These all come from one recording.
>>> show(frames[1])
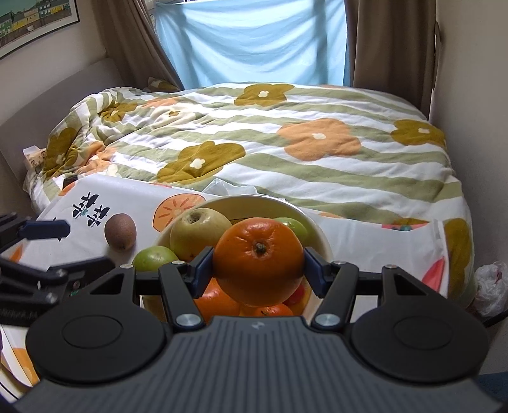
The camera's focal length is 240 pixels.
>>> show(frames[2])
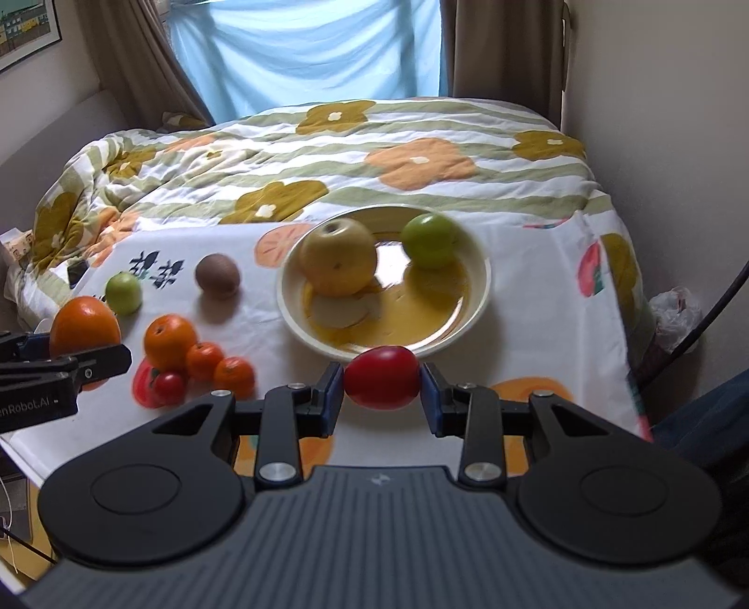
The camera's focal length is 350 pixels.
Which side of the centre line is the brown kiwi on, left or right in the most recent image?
left

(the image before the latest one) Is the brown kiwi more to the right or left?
left

